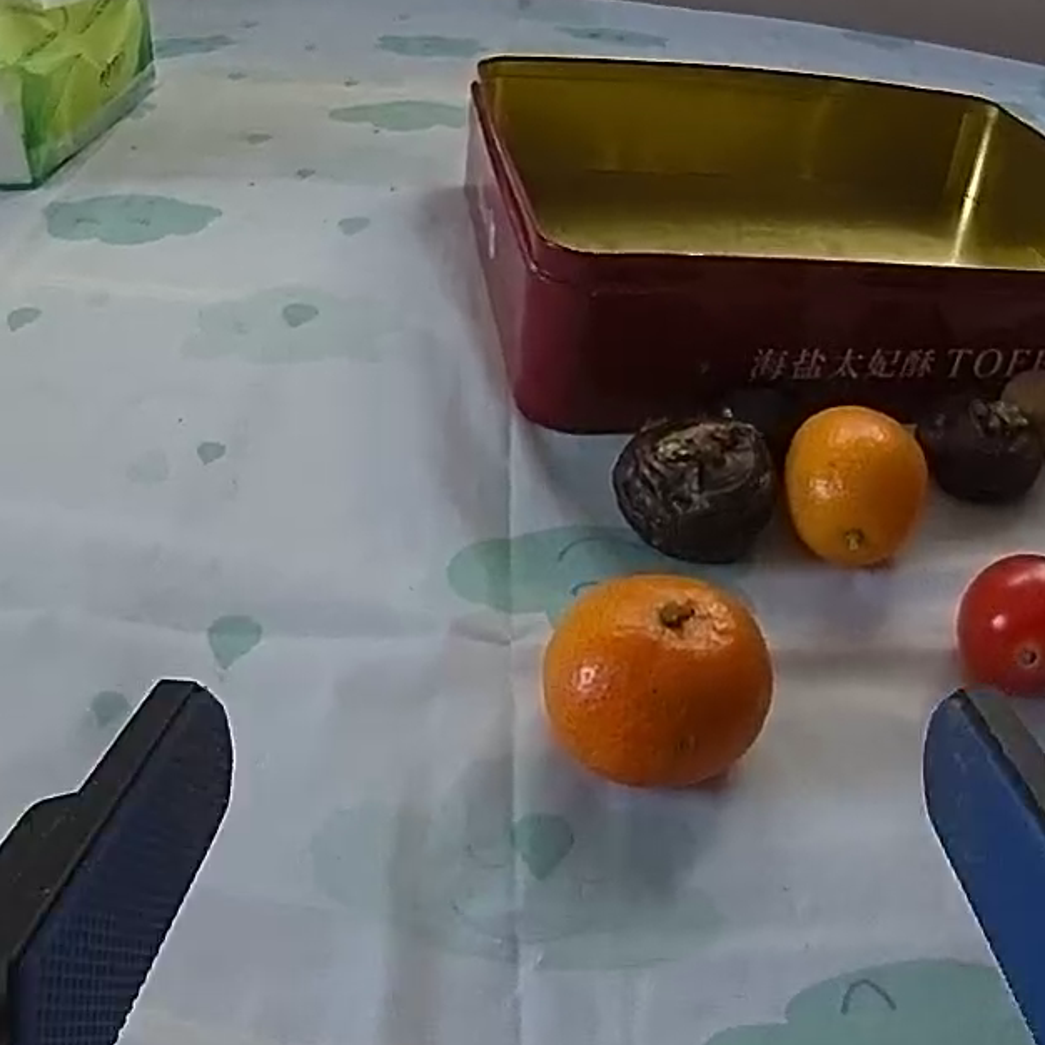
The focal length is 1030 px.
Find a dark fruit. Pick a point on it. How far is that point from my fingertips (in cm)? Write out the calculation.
Where the fingertips would meet: pixel (574, 682), depth ~ 13.1 cm
Dark fruit: pixel (696, 484), depth ~ 23.0 cm
Forward = object depth - fingertip depth = 23.0 - 13.1 = 9.9 cm
Right of the fingertips ~ 2.7 cm
Down from the fingertips ~ -1.9 cm
Straight-line distance = sqrt(forward**2 + right**2 + down**2) = sqrt(9.9**2 + 2.7**2 + (-1.9)**2) = 10.4 cm
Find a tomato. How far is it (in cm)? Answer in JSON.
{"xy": [1020, 613], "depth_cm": 20.1}
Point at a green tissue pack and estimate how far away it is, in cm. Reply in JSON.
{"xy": [19, 70], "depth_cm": 35.0}
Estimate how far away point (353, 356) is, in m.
0.293
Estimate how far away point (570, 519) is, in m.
0.244
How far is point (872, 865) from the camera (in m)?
0.172
